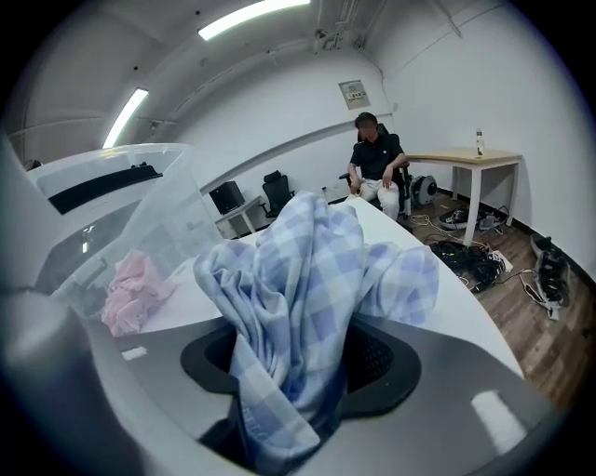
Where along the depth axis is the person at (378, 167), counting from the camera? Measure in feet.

3.7

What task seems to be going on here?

The gripper seems to be picking up or moving pieces of fabric on a white table.

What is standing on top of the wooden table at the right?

A bottle.

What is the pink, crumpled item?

It is a crumpled piece of pink cloth.

